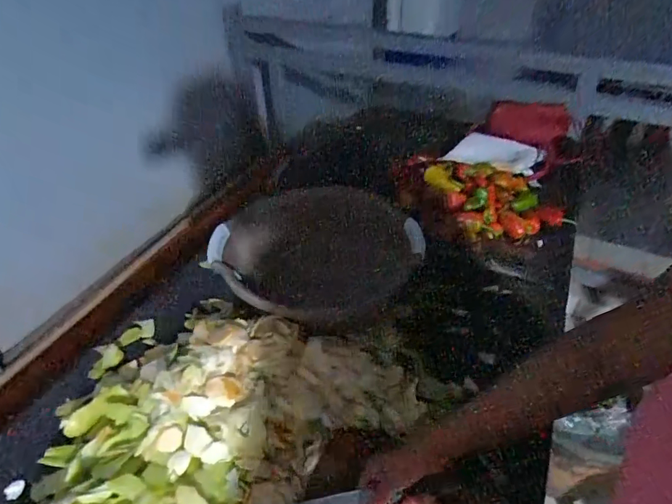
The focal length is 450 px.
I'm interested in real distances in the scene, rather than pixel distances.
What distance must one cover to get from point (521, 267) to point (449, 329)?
0.26 meters

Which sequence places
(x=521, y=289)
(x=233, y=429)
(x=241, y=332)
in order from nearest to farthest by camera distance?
(x=233, y=429)
(x=241, y=332)
(x=521, y=289)

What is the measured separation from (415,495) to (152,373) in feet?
1.33

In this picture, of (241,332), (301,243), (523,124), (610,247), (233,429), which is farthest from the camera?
(523,124)

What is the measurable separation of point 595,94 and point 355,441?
1.08m

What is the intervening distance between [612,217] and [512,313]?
0.42 metres

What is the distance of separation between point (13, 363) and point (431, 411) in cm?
128.6

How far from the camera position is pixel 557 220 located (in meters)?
1.06

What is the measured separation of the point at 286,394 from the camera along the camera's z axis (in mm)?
661

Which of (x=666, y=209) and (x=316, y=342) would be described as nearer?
(x=316, y=342)

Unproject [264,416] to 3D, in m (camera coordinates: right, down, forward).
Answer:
(-0.101, 0.232, 0.633)

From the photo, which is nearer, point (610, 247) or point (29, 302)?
point (610, 247)

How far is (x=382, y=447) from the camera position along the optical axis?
64.9 centimetres

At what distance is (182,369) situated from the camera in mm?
654

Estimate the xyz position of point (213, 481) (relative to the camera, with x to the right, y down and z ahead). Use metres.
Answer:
(-0.159, 0.297, 0.579)

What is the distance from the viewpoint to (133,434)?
24.17 inches

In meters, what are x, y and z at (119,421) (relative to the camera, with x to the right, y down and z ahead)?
(-0.305, 0.239, 0.630)

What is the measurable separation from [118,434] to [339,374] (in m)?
0.32

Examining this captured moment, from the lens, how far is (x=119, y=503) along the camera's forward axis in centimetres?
52.8

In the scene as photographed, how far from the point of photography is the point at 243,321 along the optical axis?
766 mm

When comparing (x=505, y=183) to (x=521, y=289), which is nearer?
(x=521, y=289)

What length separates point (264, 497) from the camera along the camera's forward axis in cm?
58.0

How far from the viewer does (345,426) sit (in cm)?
65.9
